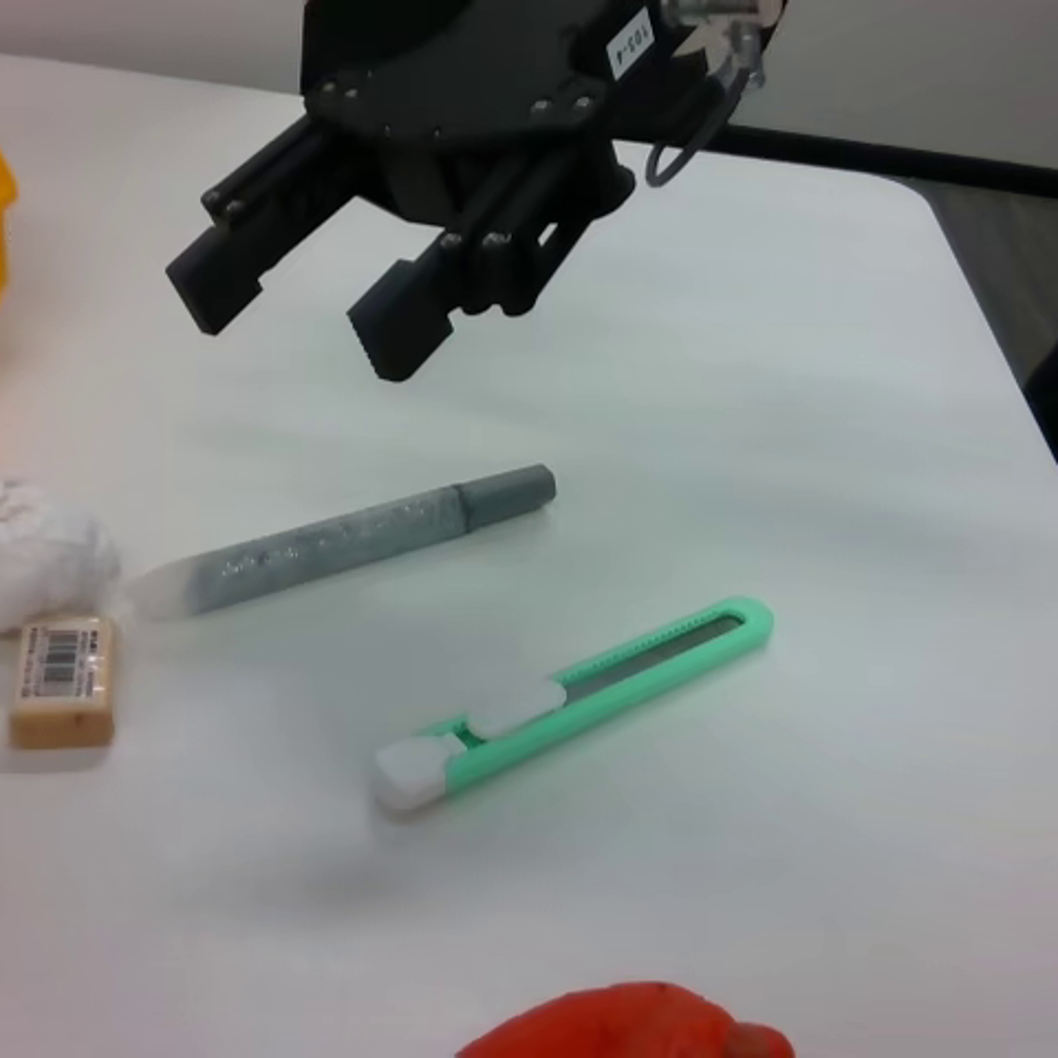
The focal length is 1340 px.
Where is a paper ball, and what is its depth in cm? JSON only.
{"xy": [9, 552], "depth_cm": 32.1}
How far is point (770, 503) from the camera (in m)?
0.418
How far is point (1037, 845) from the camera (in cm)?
31.7
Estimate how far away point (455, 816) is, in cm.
30.4
